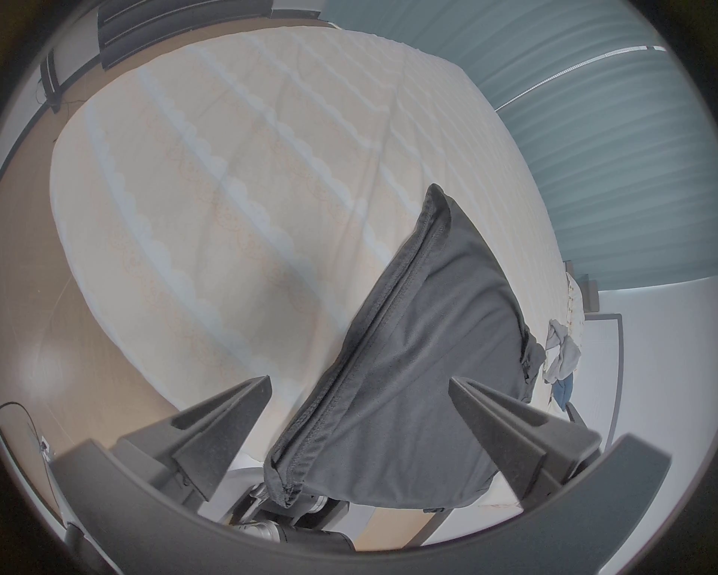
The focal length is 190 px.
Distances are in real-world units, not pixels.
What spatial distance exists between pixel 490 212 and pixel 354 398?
1.305 ft

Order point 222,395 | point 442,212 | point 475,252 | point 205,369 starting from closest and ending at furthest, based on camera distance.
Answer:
point 222,395 → point 205,369 → point 442,212 → point 475,252

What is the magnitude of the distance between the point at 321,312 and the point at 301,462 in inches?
5.23

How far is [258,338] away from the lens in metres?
0.129

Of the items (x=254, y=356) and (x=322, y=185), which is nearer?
(x=254, y=356)

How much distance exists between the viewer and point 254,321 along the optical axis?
0.424 feet

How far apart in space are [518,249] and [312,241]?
0.494m

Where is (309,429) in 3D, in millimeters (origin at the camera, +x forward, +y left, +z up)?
(128, 38, -111)

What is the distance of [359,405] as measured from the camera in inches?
5.97

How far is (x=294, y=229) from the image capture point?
0.148 m

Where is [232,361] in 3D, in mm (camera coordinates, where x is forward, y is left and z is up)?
(119, 91, -54)

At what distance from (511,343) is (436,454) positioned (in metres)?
0.264

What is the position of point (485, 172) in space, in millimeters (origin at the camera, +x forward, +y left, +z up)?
(350, -287, 259)

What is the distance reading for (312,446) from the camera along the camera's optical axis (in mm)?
130

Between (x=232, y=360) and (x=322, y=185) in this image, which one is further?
(x=322, y=185)

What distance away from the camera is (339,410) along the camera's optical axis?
141 mm

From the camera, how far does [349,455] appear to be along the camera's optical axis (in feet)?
0.488

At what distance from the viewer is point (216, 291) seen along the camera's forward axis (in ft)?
0.387

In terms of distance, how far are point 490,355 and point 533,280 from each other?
1.194ft

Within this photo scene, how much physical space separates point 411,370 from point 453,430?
0.150 meters

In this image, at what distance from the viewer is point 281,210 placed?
0.472 feet

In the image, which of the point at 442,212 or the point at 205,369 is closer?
the point at 205,369

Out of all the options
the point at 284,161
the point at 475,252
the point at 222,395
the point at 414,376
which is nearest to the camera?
the point at 222,395
